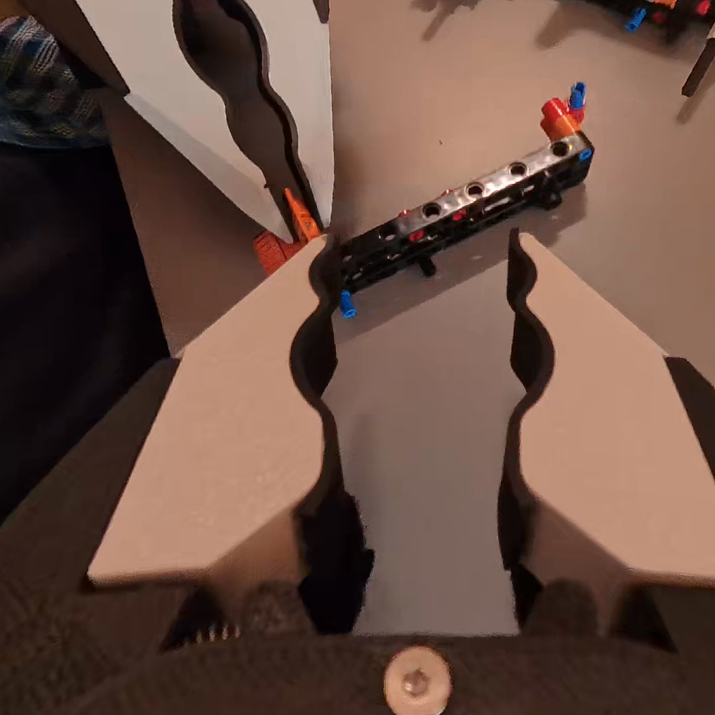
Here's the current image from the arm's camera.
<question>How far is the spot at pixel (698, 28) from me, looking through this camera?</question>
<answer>198 mm</answer>
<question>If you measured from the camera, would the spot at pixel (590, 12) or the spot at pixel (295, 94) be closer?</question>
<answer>the spot at pixel (295, 94)</answer>
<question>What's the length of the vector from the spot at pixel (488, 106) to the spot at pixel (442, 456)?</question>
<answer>137 mm</answer>
